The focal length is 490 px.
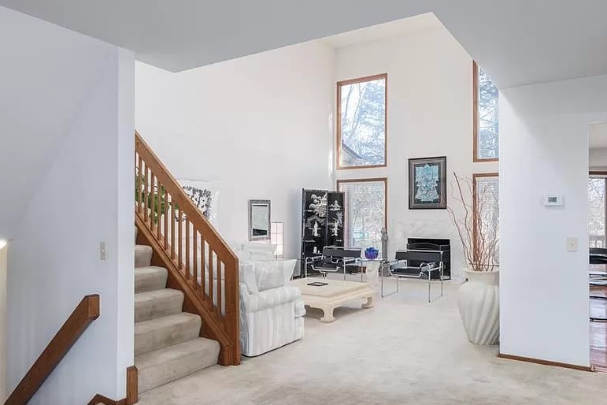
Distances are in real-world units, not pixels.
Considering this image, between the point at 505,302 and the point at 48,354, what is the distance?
3.75 m

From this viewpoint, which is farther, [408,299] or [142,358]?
[408,299]

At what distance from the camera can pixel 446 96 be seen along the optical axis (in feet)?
32.4

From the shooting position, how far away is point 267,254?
588 centimetres

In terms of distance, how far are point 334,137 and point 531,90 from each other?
24.0 feet

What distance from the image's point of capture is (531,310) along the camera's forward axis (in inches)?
162

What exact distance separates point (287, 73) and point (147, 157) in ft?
18.7

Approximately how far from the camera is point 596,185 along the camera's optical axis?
8.75 metres

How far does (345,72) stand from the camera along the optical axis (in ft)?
37.4

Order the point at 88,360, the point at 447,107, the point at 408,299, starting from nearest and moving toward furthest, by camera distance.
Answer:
the point at 88,360 → the point at 408,299 → the point at 447,107

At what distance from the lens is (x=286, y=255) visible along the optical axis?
9766 mm

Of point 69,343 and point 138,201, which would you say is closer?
point 69,343

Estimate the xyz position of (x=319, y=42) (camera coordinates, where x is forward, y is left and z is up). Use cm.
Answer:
(1084, -36, 354)

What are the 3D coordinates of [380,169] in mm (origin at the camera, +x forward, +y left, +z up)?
(10664, -1707, 735)

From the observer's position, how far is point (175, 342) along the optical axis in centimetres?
409

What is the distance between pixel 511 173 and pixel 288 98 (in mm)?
6349

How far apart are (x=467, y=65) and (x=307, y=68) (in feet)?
10.8

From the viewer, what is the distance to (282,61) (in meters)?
9.77

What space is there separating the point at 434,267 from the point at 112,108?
6161 millimetres

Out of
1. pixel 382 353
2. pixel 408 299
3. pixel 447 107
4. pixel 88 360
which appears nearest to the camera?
pixel 88 360

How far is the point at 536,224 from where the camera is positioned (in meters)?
4.11

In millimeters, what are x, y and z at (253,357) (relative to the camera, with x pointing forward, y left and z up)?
(4367, 446, -1399)

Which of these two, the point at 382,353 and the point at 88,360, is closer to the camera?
the point at 88,360
